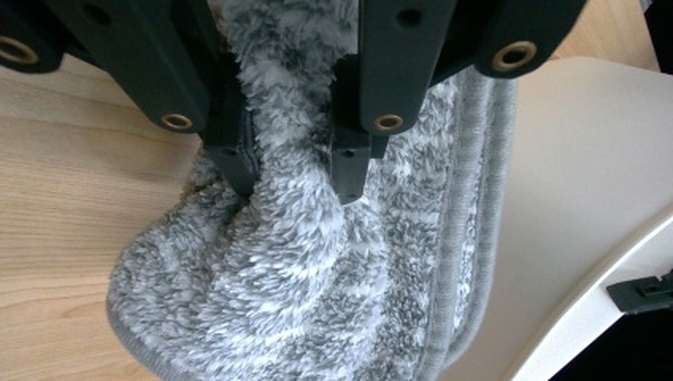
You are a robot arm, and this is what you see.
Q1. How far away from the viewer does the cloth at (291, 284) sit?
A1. 89 mm

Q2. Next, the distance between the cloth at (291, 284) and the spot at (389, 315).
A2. 47 mm

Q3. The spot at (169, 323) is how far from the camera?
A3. 89 mm

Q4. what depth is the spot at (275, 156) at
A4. 85 mm

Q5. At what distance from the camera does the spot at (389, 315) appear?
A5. 120 mm

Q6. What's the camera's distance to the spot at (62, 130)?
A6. 138 mm

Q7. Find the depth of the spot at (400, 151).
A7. 112 mm

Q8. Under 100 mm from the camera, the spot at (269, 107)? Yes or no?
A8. Yes

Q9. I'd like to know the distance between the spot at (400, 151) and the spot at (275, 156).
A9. 45 mm

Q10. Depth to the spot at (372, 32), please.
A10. 50 mm

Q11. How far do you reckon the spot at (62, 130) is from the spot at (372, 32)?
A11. 146 mm

